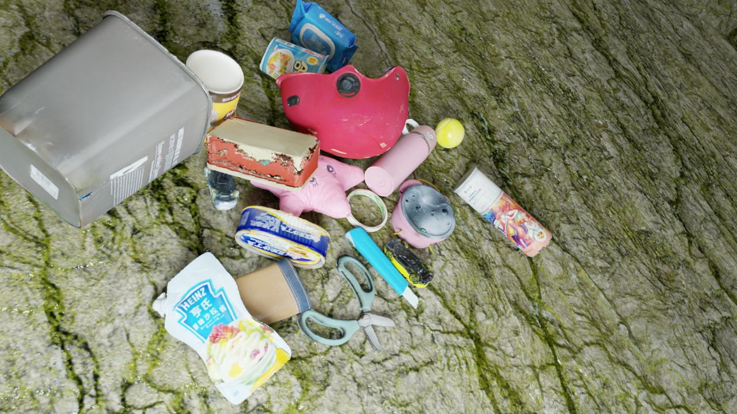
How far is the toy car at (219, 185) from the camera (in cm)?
84.8
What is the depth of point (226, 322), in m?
0.699
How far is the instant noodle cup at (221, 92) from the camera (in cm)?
87.8
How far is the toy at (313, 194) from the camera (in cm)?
90.7
